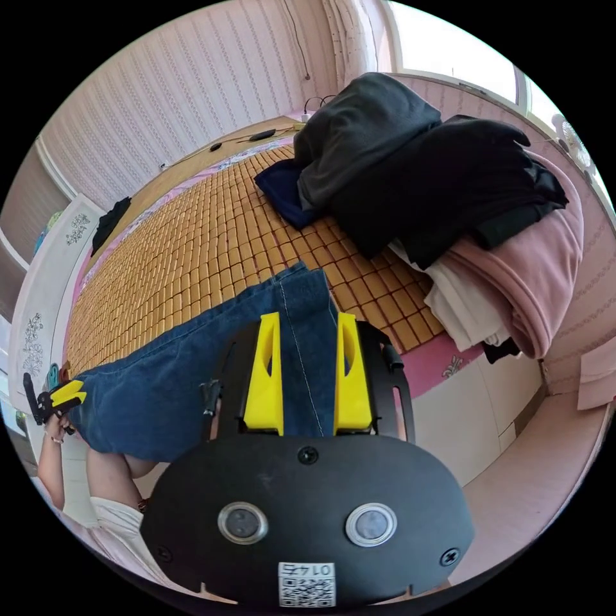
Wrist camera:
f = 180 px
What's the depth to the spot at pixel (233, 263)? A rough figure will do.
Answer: 339 mm
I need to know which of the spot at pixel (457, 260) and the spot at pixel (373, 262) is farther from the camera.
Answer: the spot at pixel (373, 262)
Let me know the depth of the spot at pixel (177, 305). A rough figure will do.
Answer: 328 mm
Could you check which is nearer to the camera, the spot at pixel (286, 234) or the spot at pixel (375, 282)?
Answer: the spot at pixel (375, 282)
